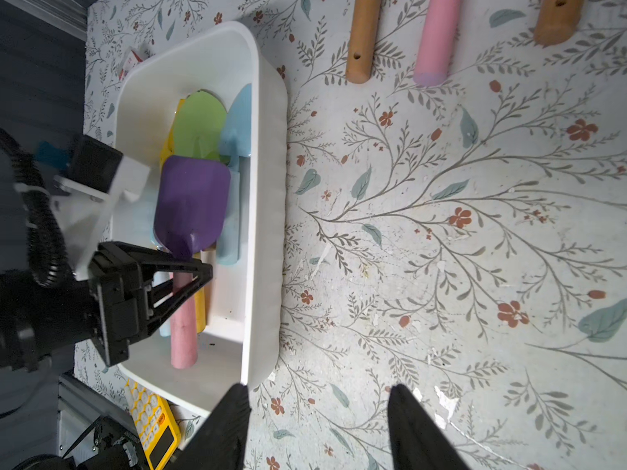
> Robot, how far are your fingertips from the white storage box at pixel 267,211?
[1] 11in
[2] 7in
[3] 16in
2
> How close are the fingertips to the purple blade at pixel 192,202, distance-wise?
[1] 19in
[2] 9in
2
